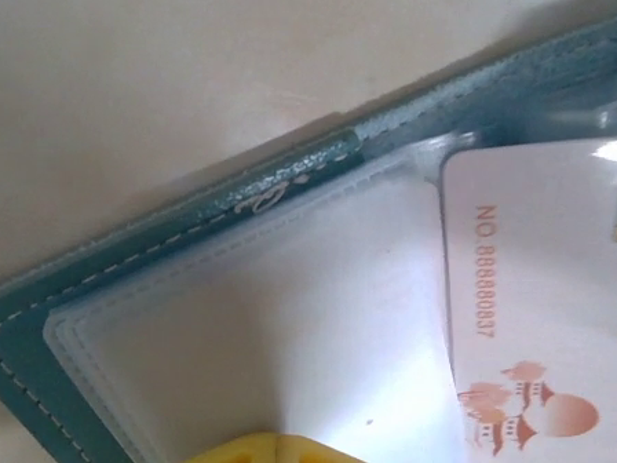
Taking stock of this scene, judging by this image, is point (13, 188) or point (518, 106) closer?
point (13, 188)

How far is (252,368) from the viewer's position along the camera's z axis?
84 millimetres

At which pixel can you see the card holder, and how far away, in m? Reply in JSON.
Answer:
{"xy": [183, 225], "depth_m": 0.071}

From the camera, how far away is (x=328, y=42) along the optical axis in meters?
0.07

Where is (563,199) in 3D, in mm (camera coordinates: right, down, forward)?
(36, -4, 79)

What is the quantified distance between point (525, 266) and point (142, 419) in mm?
64

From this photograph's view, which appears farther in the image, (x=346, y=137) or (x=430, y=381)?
(x=430, y=381)

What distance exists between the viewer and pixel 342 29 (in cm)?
6.9

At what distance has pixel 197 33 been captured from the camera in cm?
6.2

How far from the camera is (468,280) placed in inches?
3.53

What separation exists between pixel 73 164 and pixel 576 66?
7.3cm

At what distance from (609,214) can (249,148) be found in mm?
51

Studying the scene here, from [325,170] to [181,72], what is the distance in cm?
2.3

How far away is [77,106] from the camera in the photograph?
2.36 inches

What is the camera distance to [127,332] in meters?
0.07

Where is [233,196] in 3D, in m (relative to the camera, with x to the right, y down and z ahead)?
(-0.010, -0.005, 0.072)

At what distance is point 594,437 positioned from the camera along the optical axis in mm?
102
